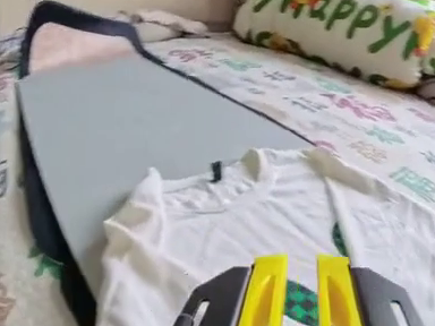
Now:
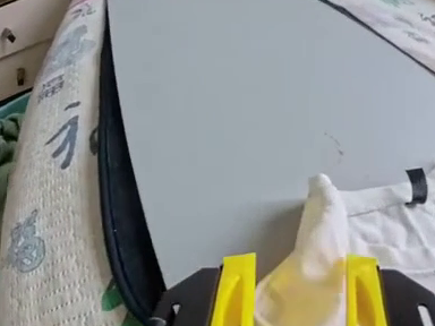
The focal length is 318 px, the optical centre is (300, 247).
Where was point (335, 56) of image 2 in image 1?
[181, 112]
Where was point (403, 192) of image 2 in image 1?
[209, 176]
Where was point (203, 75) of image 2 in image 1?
[88, 134]
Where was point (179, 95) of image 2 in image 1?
[73, 147]
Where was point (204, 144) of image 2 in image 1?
[87, 170]
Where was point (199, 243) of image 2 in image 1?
[82, 213]
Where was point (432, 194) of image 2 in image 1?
[231, 175]
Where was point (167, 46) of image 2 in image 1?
[64, 120]
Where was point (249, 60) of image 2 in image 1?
[119, 123]
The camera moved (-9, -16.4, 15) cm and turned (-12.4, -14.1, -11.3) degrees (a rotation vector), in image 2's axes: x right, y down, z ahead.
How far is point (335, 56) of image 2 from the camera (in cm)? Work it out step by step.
In image 1: (181, 112)
Lens distortion: too large to triangulate
Estimated depth ≈ 44.3 cm
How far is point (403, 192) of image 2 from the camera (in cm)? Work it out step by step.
In image 1: (209, 176)
Lens distortion: too large to triangulate
Estimated depth ≈ 29.0 cm
